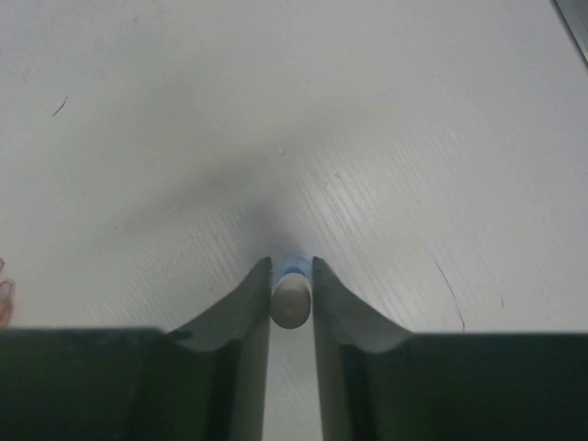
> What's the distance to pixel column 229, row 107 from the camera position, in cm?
That's 21.0 cm.
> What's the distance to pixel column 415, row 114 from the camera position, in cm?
That's 21.3 cm.
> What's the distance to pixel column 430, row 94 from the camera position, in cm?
That's 21.2 cm.
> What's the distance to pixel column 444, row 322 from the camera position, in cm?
That's 21.7 cm.
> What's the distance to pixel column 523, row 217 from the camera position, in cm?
That's 21.6 cm.
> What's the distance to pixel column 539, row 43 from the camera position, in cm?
That's 21.3 cm.
